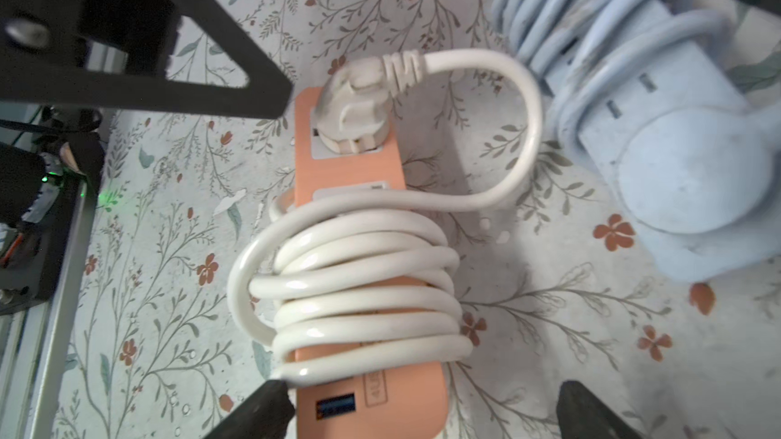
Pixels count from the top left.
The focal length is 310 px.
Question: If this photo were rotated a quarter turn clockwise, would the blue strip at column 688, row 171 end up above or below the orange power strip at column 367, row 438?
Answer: Below.

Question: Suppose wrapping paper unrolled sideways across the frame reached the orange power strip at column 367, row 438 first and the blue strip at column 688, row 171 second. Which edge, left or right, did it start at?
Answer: Left.

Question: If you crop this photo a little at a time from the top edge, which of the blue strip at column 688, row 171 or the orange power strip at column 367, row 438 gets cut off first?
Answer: The blue strip.

